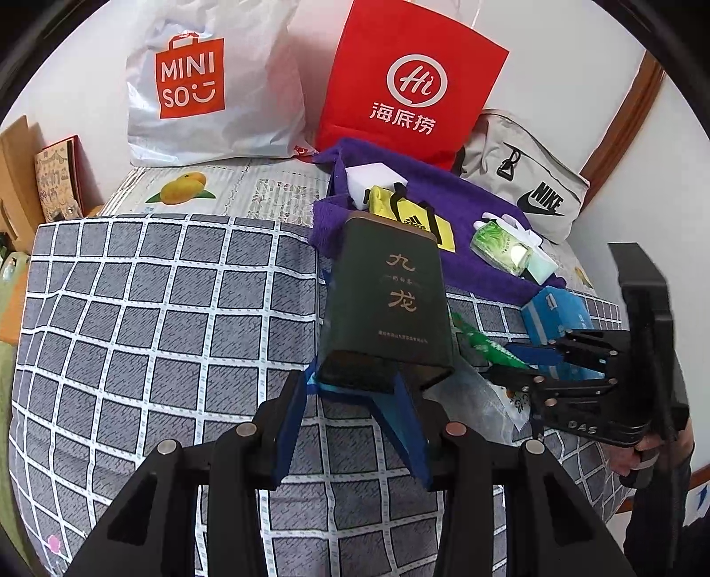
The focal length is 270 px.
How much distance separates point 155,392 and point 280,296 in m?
0.121

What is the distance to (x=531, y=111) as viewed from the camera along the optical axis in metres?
0.380

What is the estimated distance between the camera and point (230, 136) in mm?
250

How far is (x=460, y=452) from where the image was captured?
66 mm

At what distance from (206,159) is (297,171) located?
4.88 inches

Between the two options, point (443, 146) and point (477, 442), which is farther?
point (443, 146)

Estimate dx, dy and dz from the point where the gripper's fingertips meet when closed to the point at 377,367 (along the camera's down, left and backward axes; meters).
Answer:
(0.000, -0.016, -0.026)

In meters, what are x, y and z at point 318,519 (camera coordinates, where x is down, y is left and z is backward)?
(0.128, 0.019, -0.128)

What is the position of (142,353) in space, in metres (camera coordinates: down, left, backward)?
(0.033, 0.154, -0.157)

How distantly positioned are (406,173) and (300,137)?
6.56 inches

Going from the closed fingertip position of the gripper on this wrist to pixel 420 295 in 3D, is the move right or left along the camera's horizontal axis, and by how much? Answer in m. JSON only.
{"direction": "right", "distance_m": 0.045}

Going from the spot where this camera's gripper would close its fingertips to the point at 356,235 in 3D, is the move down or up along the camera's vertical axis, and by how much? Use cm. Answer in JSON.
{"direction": "up", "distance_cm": 8.6}

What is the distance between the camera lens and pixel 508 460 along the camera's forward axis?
0.065 m

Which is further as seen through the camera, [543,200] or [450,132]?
[543,200]

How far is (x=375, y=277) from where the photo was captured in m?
0.171

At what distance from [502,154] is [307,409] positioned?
0.487 metres

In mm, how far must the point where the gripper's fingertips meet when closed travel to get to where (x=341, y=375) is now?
43

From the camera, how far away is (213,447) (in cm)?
6.6

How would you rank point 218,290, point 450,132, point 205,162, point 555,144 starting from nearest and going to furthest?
point 218,290
point 205,162
point 450,132
point 555,144

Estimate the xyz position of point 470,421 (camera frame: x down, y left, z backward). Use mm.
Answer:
(94, -100, -198)

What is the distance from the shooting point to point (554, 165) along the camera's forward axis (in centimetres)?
36.1

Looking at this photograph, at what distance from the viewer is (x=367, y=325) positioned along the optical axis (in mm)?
151

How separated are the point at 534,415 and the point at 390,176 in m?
0.317

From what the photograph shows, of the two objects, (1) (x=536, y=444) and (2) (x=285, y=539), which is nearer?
(1) (x=536, y=444)

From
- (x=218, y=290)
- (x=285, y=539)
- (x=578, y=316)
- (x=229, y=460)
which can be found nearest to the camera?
(x=229, y=460)

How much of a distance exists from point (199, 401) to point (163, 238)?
145 millimetres

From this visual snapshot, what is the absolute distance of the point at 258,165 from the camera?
12.27 inches
